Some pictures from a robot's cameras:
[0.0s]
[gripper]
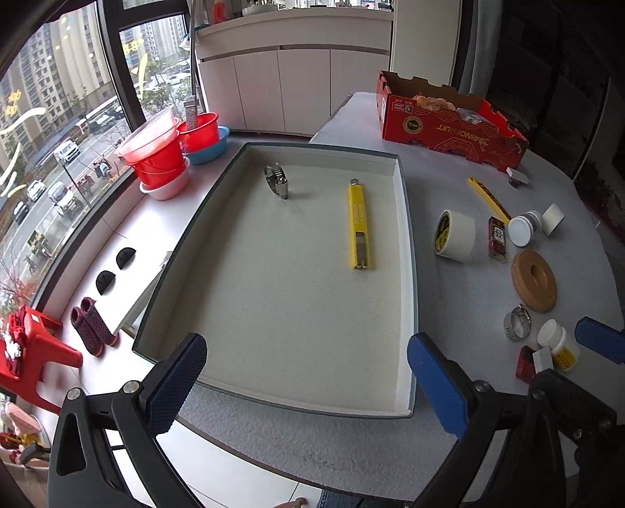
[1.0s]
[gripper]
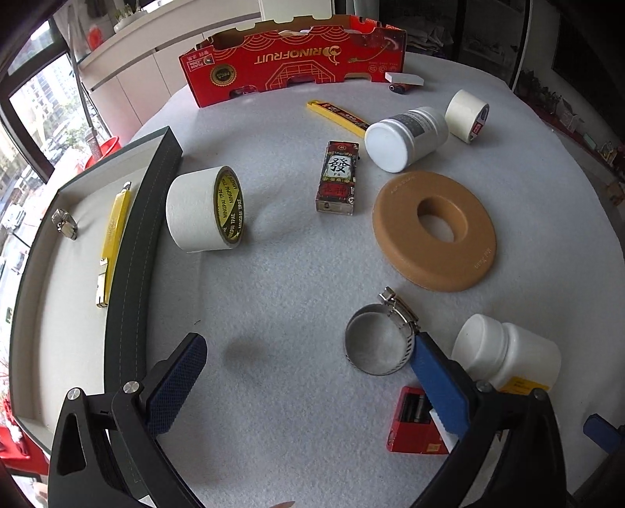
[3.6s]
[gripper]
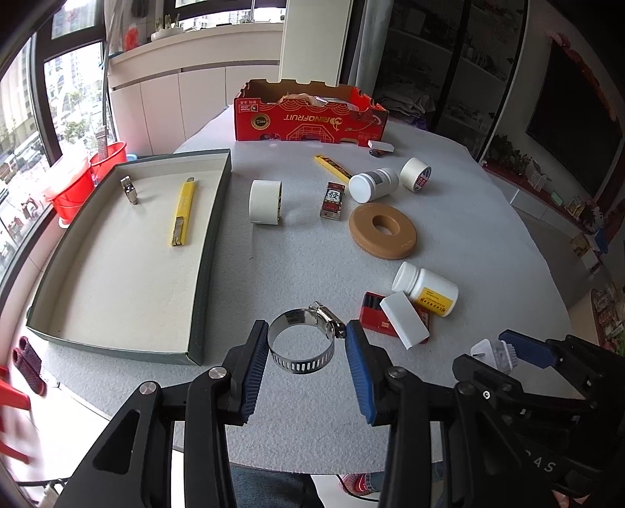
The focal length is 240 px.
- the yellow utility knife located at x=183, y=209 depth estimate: 25.0 centimeters
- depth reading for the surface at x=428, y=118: 111.1 centimeters
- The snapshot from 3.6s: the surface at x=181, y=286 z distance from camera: 20.2 centimeters
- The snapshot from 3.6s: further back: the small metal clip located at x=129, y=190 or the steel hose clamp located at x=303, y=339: the small metal clip
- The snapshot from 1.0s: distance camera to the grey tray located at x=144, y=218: 13.8 centimeters
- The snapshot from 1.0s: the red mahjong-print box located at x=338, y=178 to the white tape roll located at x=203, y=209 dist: 8.8 centimeters
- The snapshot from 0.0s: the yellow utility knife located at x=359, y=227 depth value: 23.1 centimeters
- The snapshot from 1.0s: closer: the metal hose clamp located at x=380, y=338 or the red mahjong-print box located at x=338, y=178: the metal hose clamp
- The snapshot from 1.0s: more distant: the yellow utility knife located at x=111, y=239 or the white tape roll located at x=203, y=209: the yellow utility knife
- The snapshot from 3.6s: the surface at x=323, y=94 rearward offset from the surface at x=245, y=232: 27.3 centimeters
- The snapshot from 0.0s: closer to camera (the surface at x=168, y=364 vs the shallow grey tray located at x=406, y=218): the surface at x=168, y=364
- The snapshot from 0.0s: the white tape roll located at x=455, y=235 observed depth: 19.1 centimeters
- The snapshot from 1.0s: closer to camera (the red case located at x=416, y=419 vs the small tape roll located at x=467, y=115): the red case
